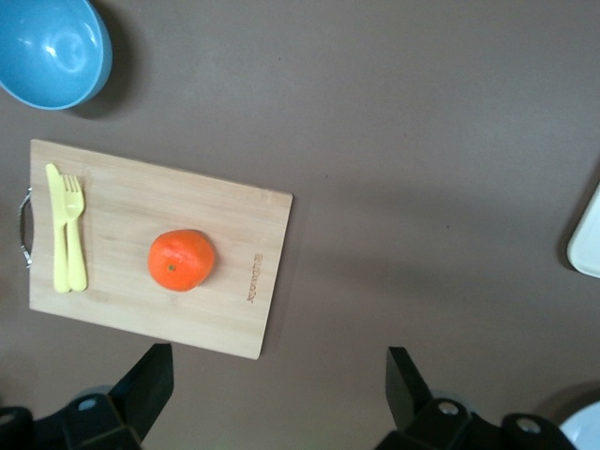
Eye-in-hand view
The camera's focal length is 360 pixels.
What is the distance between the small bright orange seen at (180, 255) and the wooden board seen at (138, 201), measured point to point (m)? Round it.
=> 0.10
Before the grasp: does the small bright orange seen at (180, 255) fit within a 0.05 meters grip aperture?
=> No.
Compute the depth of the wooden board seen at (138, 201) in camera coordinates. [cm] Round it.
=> 46
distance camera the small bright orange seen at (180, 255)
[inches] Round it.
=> 16
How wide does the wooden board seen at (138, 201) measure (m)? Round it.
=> 0.33
